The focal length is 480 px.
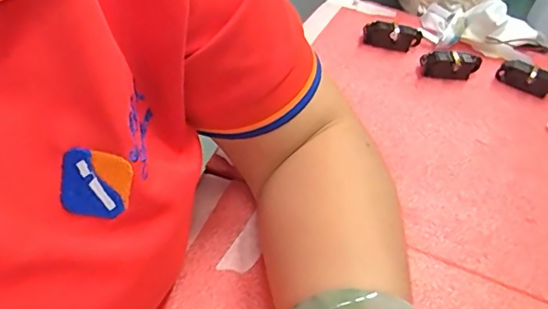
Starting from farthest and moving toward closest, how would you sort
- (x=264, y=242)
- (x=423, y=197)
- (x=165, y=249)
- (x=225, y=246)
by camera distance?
(x=423, y=197) → (x=225, y=246) → (x=264, y=242) → (x=165, y=249)

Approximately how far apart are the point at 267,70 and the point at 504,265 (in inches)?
7.89

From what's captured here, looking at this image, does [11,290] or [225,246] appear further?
[225,246]

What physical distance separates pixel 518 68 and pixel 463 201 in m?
0.151

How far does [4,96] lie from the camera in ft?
0.550

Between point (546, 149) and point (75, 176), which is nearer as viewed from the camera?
point (75, 176)

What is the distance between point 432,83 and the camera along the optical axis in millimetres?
414

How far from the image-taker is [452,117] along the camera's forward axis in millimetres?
390

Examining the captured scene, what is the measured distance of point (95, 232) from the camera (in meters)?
0.193

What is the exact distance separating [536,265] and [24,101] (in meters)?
0.302

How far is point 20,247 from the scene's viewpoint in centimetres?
17.8

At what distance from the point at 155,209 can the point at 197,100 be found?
0.066m

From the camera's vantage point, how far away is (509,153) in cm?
36.5

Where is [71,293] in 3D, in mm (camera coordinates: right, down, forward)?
(-76, 52, 189)

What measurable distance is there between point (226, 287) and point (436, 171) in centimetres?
17.4

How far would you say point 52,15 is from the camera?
6.58 inches

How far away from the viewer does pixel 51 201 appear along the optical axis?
0.601 ft

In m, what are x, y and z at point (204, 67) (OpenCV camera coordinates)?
(-0.033, -0.042, 0.234)

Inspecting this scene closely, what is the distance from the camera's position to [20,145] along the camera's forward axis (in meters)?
0.174

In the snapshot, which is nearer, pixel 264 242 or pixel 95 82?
pixel 95 82

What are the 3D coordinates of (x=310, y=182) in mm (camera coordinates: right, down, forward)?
(19, 14, 254)

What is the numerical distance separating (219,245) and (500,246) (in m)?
0.184

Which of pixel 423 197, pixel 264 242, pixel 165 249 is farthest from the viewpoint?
pixel 423 197
